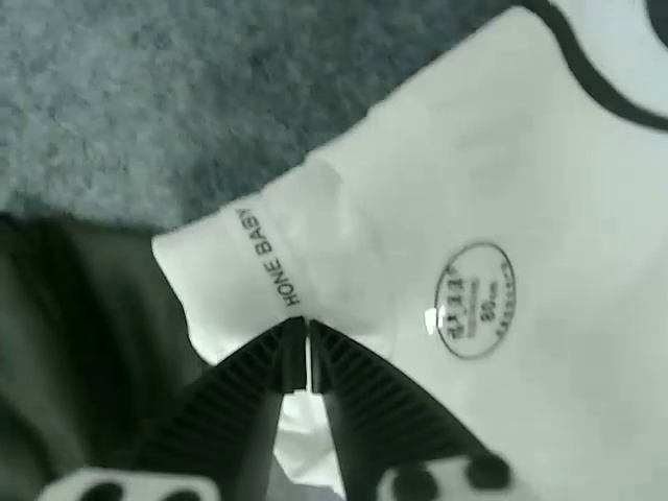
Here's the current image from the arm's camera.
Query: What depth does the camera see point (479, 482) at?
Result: 7.3 centimeters
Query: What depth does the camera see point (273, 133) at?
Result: 12.8 centimeters
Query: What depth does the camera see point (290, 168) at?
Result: 12.9 centimeters
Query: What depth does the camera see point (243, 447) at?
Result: 8.6 centimeters
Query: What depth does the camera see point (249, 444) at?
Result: 8.8 centimeters
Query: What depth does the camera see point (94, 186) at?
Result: 13.4 centimeters
